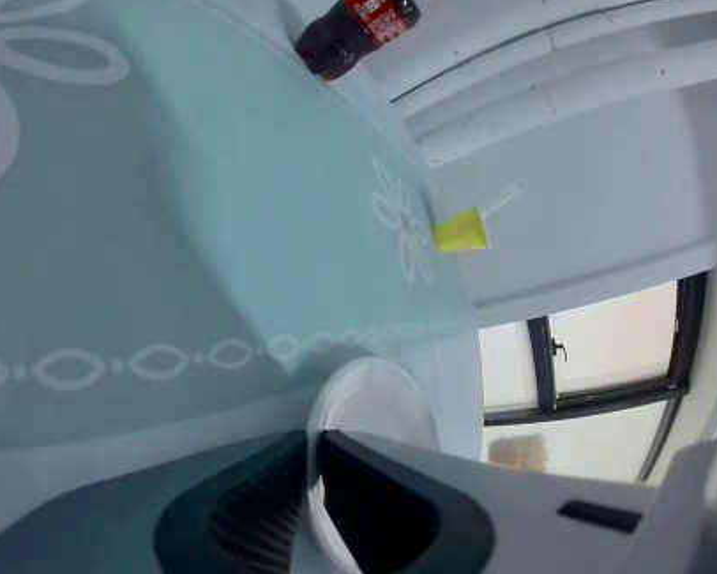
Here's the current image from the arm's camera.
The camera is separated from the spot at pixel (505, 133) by 526 mm.
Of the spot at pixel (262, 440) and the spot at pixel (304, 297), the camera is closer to the spot at pixel (262, 440).
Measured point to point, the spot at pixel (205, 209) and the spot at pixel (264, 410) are 86 mm apart.
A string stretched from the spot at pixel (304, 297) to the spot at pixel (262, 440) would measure 71 mm.
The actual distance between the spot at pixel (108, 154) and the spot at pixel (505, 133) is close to 682 mm.
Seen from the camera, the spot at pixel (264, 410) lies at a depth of 95 mm.
